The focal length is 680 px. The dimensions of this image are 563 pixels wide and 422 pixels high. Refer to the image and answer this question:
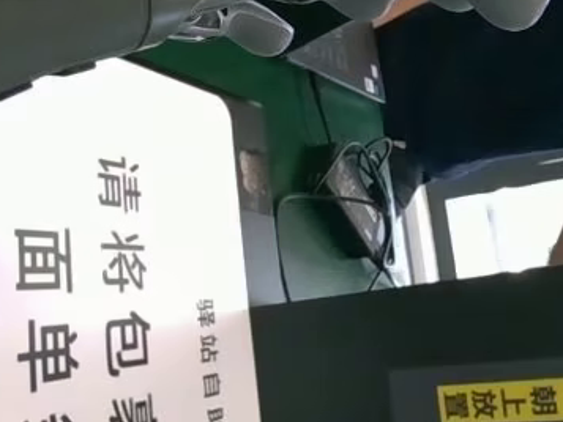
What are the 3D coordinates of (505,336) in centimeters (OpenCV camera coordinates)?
(12.5, 7.0, 37.0)

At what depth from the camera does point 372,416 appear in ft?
1.343

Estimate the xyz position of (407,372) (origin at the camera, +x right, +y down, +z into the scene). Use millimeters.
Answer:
(75, 95, 399)

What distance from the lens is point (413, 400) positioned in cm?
39.6

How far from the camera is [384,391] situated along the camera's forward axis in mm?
407

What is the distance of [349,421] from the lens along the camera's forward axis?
41.7cm

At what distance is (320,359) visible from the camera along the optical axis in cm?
43.0

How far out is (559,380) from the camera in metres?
0.353

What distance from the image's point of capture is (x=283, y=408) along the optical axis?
0.442 meters

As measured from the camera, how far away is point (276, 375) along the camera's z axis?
0.445m

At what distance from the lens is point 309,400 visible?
43.2 centimetres
